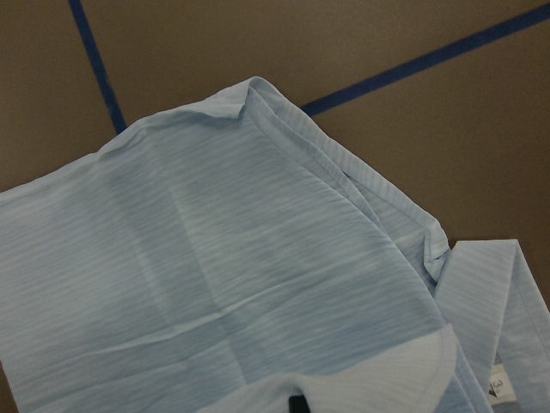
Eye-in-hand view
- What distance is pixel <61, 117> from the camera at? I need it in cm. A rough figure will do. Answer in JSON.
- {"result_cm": 31}
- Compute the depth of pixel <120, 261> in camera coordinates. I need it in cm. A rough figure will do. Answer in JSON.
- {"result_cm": 30}
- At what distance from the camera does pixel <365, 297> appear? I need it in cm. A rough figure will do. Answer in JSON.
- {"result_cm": 28}
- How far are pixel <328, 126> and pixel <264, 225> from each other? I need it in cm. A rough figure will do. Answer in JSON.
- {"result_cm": 9}
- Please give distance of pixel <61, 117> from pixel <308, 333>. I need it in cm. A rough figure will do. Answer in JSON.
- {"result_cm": 25}
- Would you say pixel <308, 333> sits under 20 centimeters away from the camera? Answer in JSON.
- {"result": false}
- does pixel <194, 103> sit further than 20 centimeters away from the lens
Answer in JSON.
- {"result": true}
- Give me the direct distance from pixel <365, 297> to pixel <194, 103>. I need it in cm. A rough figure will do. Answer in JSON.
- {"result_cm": 19}
